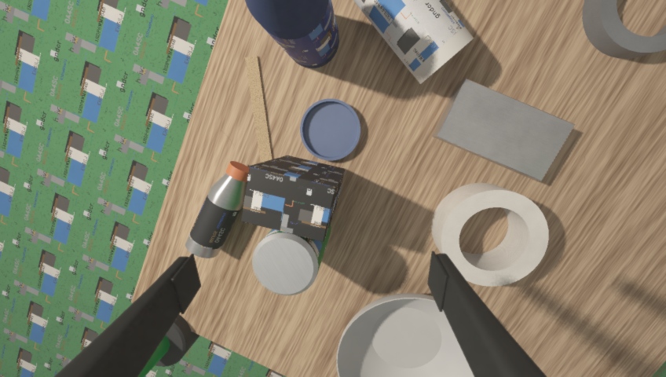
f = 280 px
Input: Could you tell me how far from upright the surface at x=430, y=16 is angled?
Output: ~83 degrees
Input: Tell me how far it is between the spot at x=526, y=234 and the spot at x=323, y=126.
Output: ~10.6 inches
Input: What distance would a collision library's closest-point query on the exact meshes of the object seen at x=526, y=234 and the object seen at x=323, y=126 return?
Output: ~5.2 inches
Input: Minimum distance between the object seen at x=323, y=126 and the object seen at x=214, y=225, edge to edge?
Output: ~3.0 inches
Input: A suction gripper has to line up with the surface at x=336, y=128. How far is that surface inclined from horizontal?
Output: ~0 degrees
